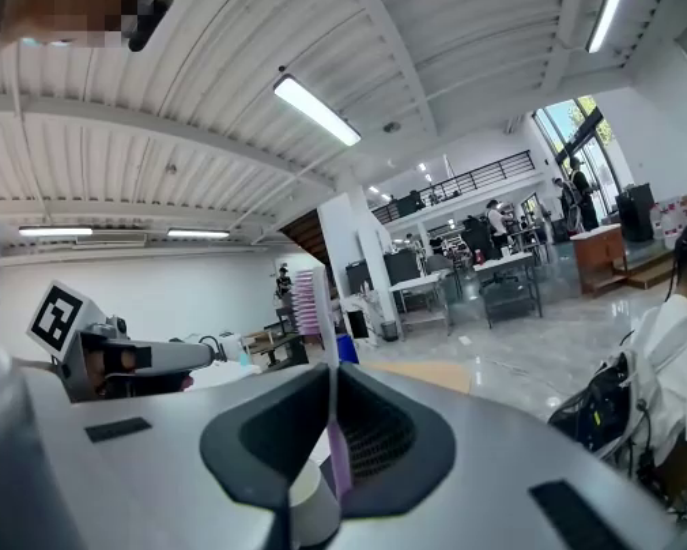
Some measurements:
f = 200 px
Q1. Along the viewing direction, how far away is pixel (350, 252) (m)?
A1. 4.37 m.

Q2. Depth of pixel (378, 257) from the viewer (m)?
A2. 3.20 m.

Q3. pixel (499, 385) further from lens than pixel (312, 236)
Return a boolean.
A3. False

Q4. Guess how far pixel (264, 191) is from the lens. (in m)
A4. 3.21 m.

